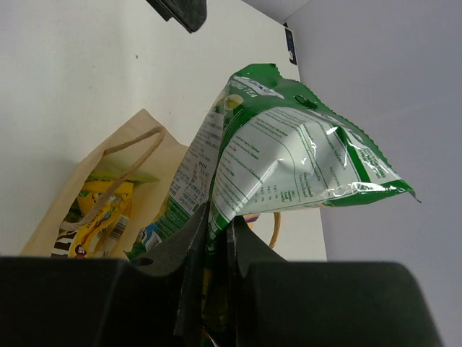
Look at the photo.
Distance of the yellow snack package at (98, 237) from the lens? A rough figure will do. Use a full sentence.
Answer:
The range from the camera to the yellow snack package at (98, 237) is 323 mm.
